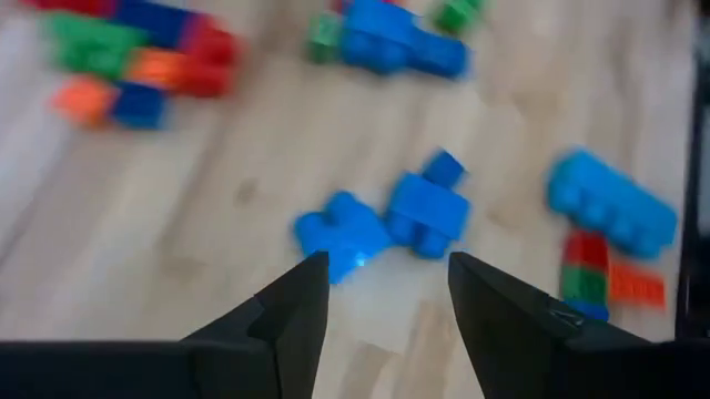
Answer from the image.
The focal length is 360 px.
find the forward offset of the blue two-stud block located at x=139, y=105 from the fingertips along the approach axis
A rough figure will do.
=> 19 centimeters
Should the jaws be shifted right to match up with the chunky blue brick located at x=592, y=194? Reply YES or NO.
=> YES
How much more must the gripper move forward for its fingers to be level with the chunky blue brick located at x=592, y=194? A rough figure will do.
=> 23 centimeters
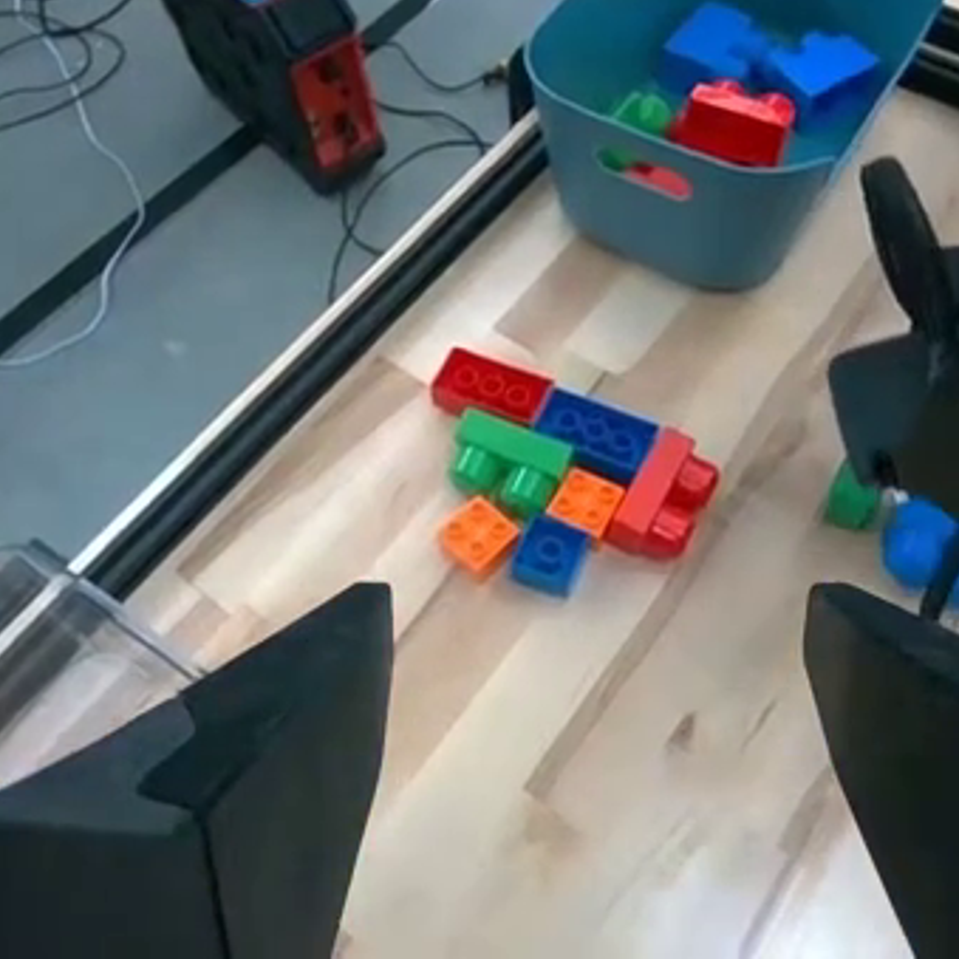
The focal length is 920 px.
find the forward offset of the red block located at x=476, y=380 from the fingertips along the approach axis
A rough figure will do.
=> 41 centimeters
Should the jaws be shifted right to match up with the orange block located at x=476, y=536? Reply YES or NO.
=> NO
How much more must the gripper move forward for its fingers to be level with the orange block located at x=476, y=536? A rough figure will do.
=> 34 centimeters
